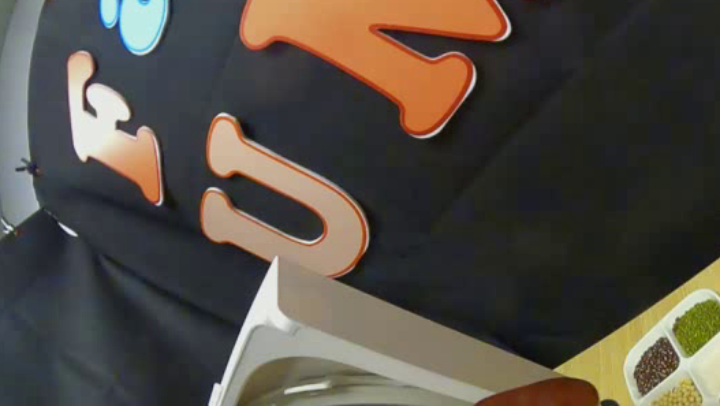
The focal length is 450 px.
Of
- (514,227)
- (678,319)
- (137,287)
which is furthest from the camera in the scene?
(137,287)

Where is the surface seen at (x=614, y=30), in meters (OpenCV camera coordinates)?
(0.234, -0.207, 0.354)

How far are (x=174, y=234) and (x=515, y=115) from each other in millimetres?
683

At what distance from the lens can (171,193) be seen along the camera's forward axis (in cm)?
76.2

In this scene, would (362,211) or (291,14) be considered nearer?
(291,14)

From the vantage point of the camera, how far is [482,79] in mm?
444

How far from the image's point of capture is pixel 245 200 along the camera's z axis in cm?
69.8

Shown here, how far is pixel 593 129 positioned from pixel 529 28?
0.480ft

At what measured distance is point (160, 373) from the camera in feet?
2.546

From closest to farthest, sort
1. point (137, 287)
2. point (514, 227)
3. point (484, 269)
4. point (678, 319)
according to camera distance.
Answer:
1. point (678, 319)
2. point (514, 227)
3. point (484, 269)
4. point (137, 287)

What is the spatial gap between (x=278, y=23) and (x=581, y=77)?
357mm

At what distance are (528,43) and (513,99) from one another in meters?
0.074

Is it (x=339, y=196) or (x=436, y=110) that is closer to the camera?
(x=436, y=110)

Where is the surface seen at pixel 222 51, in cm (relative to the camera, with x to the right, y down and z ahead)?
(-20.0, -23.0, 54.5)

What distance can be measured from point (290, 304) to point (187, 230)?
73.5 cm

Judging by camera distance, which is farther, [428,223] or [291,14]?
[428,223]

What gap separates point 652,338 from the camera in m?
0.424

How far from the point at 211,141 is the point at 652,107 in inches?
23.49

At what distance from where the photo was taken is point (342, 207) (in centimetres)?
63.3

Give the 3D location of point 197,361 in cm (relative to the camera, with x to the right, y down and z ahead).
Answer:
(-36.7, 35.2, 83.1)

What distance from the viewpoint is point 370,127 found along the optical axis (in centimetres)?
53.3

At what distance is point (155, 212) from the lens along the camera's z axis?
32.21 inches

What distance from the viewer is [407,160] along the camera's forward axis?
0.544 m
